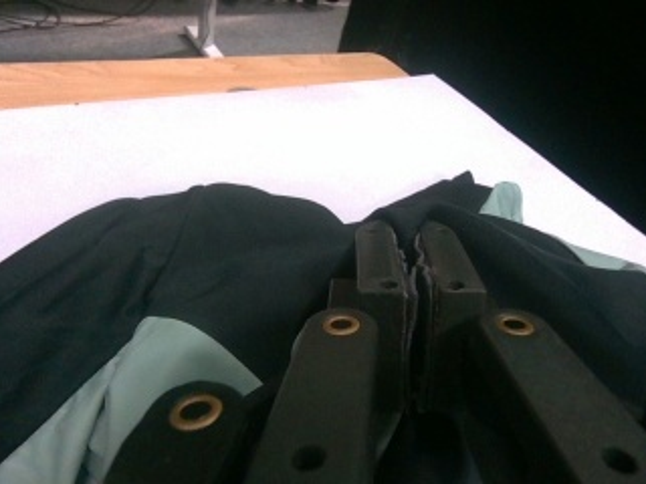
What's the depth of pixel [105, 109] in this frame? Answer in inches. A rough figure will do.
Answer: About 13 inches
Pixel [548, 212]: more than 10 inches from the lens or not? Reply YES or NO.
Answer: YES
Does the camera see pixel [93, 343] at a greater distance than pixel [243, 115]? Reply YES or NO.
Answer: NO
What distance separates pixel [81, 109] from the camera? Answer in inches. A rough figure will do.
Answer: About 13 inches
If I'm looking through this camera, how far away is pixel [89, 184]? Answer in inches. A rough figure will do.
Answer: About 11 inches
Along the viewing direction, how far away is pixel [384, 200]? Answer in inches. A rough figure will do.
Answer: About 13 inches
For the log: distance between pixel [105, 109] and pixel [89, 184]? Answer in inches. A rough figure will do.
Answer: About 3 inches
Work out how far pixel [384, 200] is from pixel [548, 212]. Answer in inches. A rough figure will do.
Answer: About 7 inches
